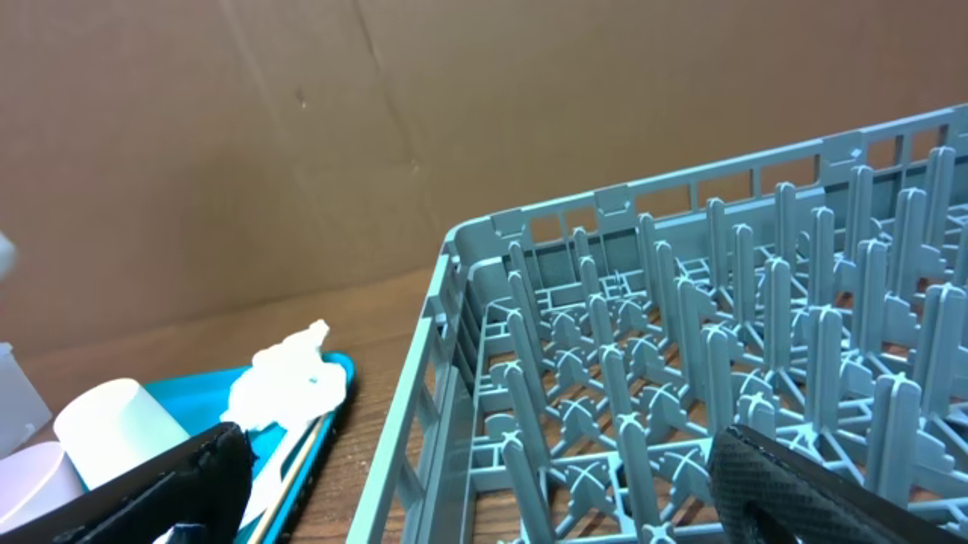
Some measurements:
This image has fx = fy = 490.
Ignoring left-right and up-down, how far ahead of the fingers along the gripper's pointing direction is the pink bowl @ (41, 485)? The forward distance from the fingertips along the approach axis to the pink bowl @ (41, 485) is 18.0 centimeters.
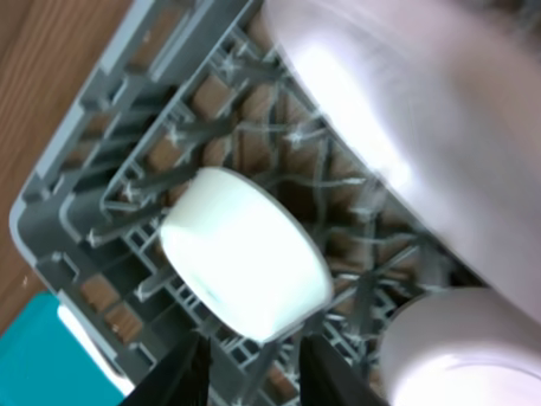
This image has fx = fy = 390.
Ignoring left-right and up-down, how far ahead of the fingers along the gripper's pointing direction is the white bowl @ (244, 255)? The forward distance from the fingertips along the approach axis to the white bowl @ (244, 255) is 12.6 centimeters.
